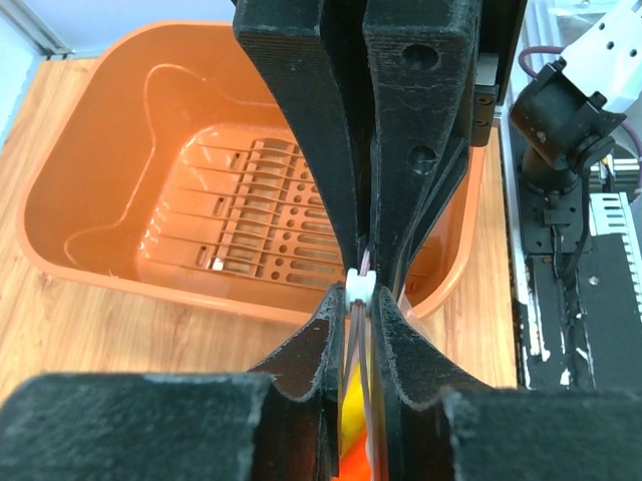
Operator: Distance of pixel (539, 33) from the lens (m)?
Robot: 0.56 m.
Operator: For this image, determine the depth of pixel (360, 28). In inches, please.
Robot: 4 in.
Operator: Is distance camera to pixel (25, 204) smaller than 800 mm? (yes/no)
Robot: Yes.
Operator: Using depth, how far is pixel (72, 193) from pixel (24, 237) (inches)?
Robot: 3 in.
